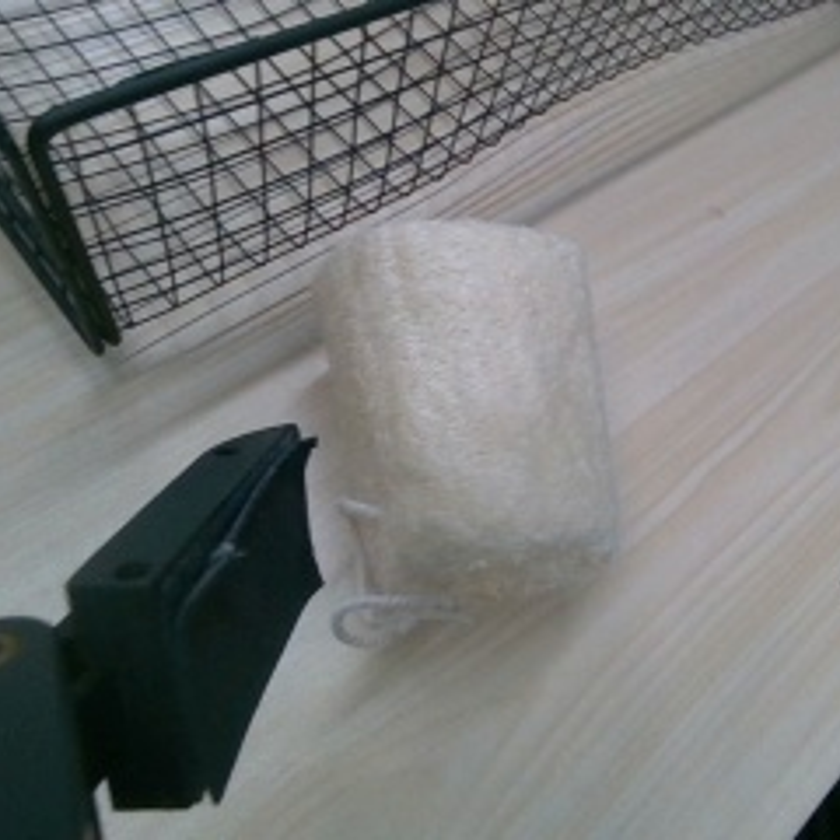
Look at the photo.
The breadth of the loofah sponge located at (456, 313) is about 5.9 cm.
